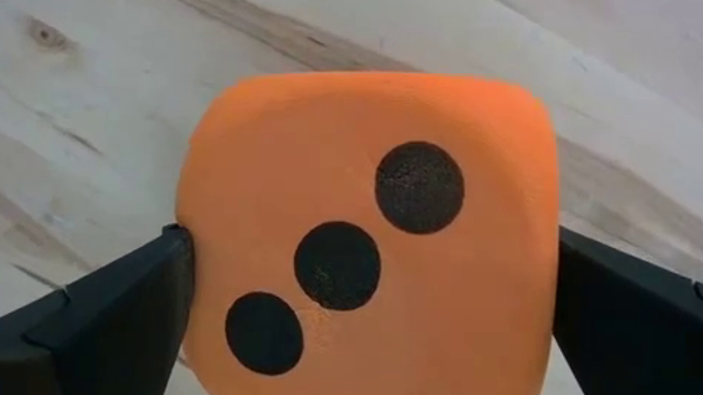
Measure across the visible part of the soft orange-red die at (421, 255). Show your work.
Physical span ≈ 6.9 cm
Opposite edges: (197, 255), (556, 255)
Apparent span = 556 - 197 = 359 px
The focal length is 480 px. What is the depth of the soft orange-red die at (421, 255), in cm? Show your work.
Distance = focal length · physical span / apparent span = 480 · 6.9 / 359 = 9.2 cm
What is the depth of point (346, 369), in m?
0.09
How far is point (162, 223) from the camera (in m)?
0.16
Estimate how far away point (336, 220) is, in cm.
9.2
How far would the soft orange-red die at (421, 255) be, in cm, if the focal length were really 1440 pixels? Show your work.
Distance = focal length · physical span / apparent span = 1440 · 6.9 / 359 = 27.7 cm
